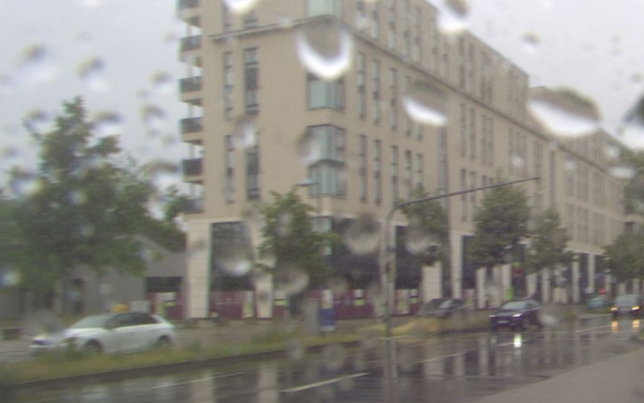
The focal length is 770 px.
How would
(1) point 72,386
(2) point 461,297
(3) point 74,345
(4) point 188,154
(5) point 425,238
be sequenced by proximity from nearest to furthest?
(1) point 72,386, (3) point 74,345, (5) point 425,238, (4) point 188,154, (2) point 461,297

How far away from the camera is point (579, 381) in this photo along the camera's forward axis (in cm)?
1235

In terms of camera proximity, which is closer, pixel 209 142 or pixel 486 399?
pixel 486 399

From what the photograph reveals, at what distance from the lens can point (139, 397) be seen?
24783mm

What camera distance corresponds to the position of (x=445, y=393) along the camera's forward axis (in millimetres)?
11640

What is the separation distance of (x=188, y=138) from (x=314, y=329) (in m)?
32.5

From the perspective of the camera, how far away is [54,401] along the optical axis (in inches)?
679

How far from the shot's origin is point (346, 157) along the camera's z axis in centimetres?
5556

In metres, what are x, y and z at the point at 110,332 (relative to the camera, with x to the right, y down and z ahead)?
(-6.07, 3.78, 24.37)

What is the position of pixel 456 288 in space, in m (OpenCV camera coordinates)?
(11.91, 7.34, 68.33)

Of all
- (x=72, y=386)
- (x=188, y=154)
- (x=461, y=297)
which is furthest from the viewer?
(x=461, y=297)

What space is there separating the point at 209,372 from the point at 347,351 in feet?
24.8

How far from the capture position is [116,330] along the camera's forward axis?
80.5 ft

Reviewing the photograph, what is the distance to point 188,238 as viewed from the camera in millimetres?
61770

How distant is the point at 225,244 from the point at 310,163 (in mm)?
9087

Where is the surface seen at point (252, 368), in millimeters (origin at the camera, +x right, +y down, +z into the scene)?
(-2016, 4772, 23457)

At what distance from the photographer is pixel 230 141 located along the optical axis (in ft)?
194

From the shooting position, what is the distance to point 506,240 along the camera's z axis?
43.4 m

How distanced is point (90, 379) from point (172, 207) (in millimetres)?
65217

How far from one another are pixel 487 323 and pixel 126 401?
2306cm

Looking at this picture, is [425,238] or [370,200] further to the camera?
[370,200]

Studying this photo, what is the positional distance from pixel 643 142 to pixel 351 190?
2745cm

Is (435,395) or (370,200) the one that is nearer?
(435,395)
